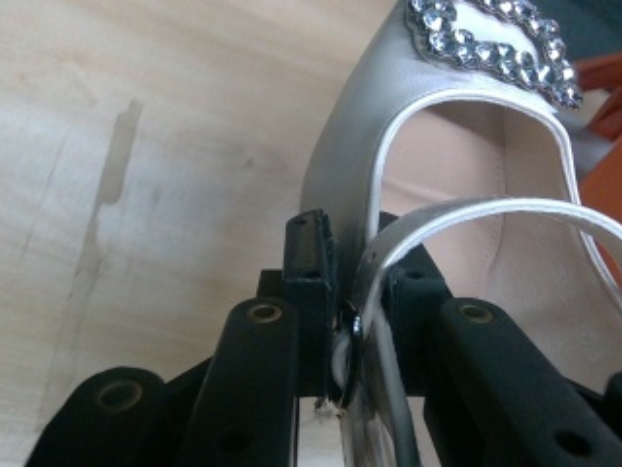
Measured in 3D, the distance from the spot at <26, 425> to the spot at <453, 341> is 17 centimetres.
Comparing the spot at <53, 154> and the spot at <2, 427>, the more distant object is the spot at <53, 154>.
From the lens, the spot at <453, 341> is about 7 centimetres away.
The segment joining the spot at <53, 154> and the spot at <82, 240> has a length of 4 centimetres.
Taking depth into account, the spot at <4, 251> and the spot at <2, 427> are 7 centimetres apart.
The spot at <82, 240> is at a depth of 18 centimetres.
